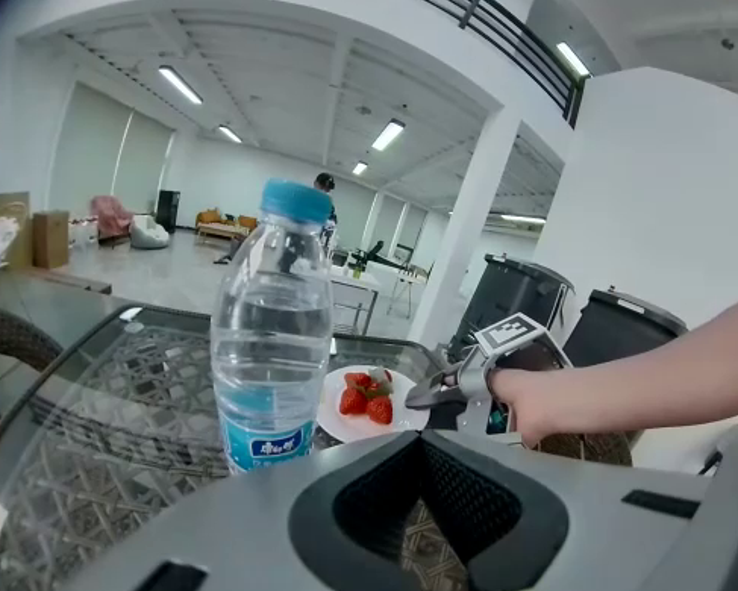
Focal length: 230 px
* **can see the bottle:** Yes.
